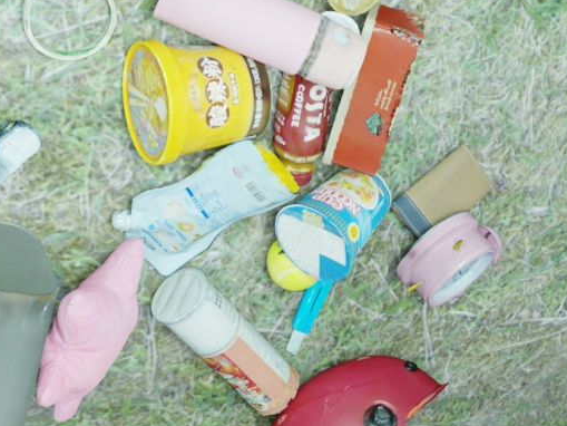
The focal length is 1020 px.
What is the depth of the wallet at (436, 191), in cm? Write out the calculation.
Edge pixels: (406, 226), (480, 164)
Actual size parallel to the image plane ~ 11.5 cm
Size in pixels = sqrt((480 - 406)**2 + (226 - 164)**2) = 97 px
Depth = focal length * actual size / size in pixels = 1020 * 11.5 / 97 = 120.9 cm
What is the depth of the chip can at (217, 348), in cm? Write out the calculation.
Edge pixels: (164, 280), (288, 405)
Actual size parallel to the image plane ~ 20.3 cm
Size in pixels = sqrt((288 - 164)**2 + (405 - 280)**2) = 176 px
Depth = focal length * actual size / size in pixels = 1020 * 20.3 / 176 = 117.6 cm
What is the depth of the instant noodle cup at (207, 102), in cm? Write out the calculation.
Edge pixels: (122, 102), (273, 102)
Actual size parallel to the image plane ~ 14.7 cm
Size in pixels = 273 - 122 = 151 px
Depth = focal length * actual size / size in pixels = 1020 * 14.7 / 151 = 99.3 cm
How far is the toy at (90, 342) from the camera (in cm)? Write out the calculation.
Edge pixels: (138, 238), (45, 407)
Actual size parallel to the image plane ~ 19.5 cm
Size in pixels = sqrt((138 - 45)**2 + (407 - 238)**2) = 193 px
Depth = focal length * actual size / size in pixels = 1020 * 19.5 / 193 = 103.1 cm
